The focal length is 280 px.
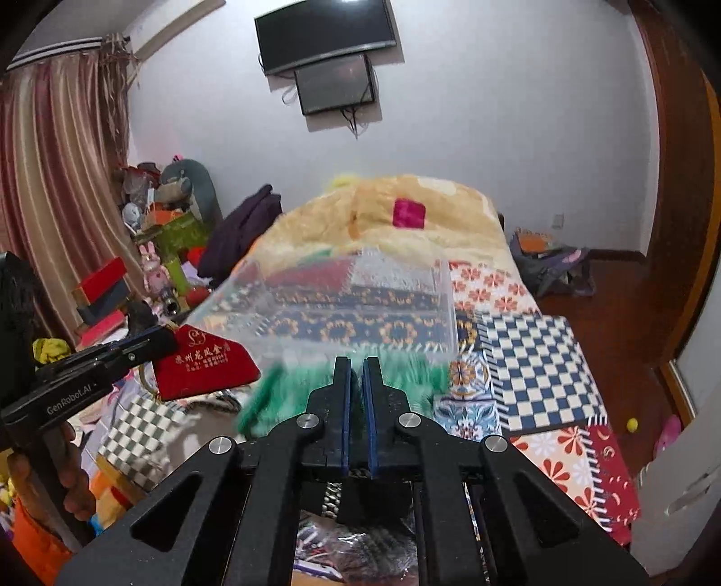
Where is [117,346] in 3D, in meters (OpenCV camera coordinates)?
(-0.155, 0.031, 0.133)

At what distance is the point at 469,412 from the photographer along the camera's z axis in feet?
0.719

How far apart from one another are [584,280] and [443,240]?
1077mm

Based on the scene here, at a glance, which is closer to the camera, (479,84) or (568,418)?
(568,418)

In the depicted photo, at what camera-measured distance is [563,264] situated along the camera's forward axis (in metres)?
1.034

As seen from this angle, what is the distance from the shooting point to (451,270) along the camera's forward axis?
54.2 centimetres

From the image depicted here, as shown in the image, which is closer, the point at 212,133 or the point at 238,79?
the point at 238,79

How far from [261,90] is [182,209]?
3.042 ft

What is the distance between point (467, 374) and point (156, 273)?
1.217 meters

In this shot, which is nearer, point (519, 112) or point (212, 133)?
point (519, 112)

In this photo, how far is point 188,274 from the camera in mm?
1072

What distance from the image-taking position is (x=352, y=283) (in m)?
0.447

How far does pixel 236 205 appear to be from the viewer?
5.546 ft

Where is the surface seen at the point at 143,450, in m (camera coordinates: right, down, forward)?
(-0.218, 0.158, 0.196)

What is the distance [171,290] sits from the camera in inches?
40.30

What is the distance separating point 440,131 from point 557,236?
38.02 inches

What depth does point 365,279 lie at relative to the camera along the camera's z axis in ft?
1.524
